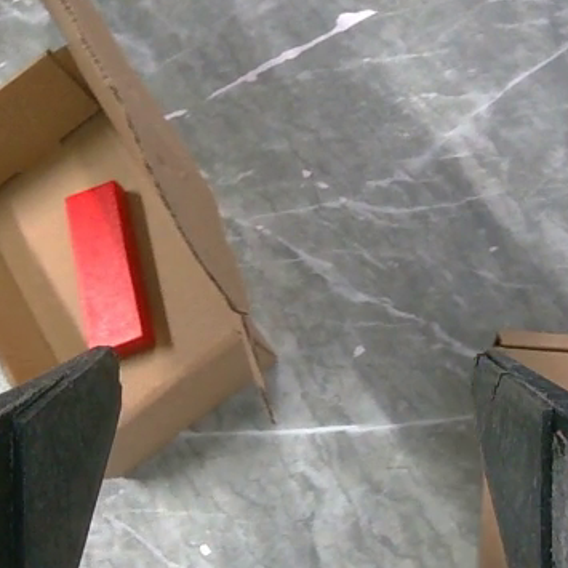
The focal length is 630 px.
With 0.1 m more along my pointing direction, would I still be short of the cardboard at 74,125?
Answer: yep
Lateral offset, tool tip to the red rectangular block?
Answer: left by 0.094 m
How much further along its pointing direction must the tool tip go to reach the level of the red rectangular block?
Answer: 0.101 m
